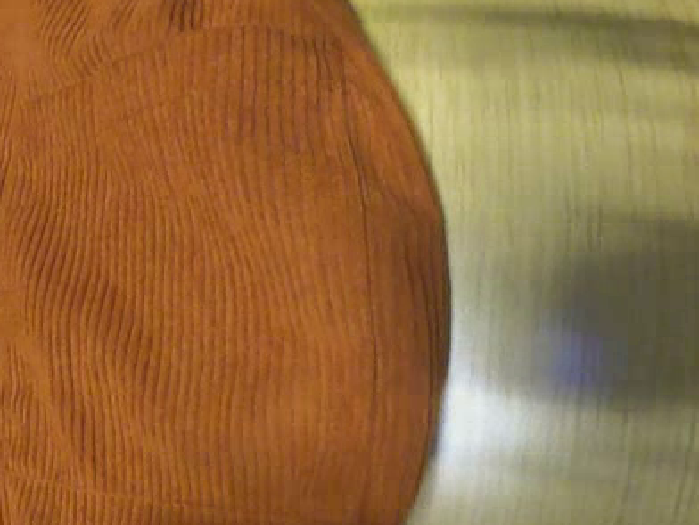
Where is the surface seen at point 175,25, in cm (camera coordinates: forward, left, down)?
(16.2, 5.1, -8.7)

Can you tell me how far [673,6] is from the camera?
0.13m

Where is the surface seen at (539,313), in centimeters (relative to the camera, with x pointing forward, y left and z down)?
(12.6, -4.3, 1.2)

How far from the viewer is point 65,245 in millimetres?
154

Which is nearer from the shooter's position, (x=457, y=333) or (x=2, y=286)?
(x=457, y=333)

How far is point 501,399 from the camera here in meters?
0.12

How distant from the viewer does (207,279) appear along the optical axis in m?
0.14

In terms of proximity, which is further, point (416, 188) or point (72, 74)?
point (72, 74)

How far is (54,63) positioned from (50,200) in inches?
2.43

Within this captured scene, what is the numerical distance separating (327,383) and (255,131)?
0.250 feet

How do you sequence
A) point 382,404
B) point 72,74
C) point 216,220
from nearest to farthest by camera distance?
point 382,404, point 216,220, point 72,74

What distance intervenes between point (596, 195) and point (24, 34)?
209mm

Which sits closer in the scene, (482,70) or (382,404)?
(382,404)

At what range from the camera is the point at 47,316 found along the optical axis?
0.14m

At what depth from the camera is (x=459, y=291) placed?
0.13 m

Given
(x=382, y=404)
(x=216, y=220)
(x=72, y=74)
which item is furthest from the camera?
(x=72, y=74)

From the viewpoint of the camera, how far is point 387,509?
0.12 meters

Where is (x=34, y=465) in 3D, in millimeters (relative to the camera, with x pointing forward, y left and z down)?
(138, 91, 64)

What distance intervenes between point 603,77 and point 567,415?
0.319ft

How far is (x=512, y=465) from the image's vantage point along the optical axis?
0.12 m

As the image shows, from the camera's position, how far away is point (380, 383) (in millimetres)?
122

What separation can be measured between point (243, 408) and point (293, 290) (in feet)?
0.11

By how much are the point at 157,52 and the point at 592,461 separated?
0.572ft
